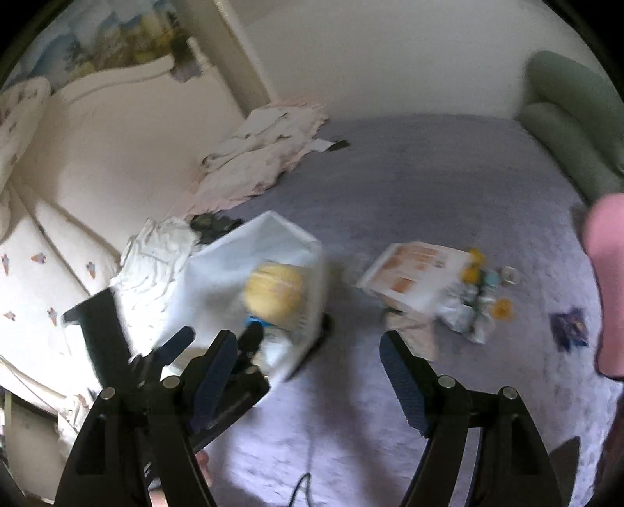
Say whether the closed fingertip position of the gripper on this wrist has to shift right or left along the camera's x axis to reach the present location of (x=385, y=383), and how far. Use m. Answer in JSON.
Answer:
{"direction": "right", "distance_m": 0.112}

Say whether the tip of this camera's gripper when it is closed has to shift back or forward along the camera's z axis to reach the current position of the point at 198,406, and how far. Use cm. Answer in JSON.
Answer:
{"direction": "back", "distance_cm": 6.3}

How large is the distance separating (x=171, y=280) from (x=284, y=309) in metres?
0.354

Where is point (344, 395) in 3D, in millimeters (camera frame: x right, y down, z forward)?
(54, 185, 328)

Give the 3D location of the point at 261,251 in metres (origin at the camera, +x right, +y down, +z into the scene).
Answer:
(-0.085, -0.037, 0.437)

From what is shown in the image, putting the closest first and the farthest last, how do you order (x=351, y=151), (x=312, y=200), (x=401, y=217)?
(x=401, y=217) → (x=312, y=200) → (x=351, y=151)

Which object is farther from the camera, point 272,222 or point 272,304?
point 272,222

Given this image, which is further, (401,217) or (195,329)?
(401,217)

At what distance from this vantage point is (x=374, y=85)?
29.90 inches

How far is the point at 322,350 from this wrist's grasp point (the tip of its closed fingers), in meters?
0.270

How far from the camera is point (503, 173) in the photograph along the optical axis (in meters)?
0.454

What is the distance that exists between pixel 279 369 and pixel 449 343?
258 mm

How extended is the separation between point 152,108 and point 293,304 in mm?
850

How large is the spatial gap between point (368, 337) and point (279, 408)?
0.614 feet

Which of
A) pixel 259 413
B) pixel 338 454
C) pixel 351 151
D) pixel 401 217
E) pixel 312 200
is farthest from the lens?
pixel 351 151

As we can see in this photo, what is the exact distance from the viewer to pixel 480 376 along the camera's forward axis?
10.45 inches

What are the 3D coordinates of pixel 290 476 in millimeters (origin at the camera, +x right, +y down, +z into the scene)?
(-27, 313, 270)

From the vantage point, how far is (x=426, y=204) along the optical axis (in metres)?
0.487

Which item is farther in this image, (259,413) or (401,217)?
(401,217)

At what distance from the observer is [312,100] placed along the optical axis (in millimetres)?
913

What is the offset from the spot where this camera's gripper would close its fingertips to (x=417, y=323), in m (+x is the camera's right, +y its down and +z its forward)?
(0.160, 0.039, 0.197)

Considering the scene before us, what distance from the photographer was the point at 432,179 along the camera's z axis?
0.525 meters

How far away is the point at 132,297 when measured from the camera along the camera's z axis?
1.592 feet

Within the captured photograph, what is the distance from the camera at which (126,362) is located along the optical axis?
0.304 ft

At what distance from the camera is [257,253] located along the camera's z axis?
436 mm

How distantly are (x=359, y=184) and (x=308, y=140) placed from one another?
1.345ft

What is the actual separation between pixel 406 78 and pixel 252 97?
70.7 centimetres
